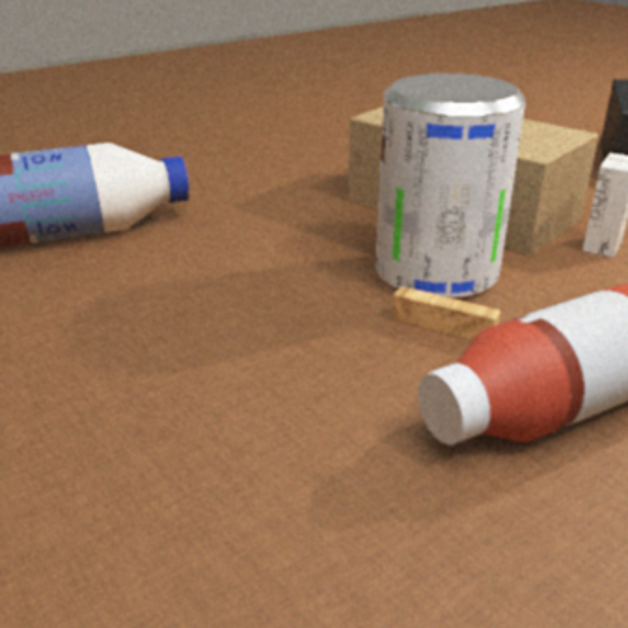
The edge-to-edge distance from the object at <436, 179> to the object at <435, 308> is 16 millimeters.
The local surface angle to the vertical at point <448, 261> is 0 degrees.
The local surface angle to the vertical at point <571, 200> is 0 degrees.
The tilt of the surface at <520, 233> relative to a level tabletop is 90 degrees.
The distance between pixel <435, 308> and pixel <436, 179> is 66 millimeters.
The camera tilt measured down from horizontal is 30 degrees.
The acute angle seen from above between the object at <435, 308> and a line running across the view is 29 degrees.
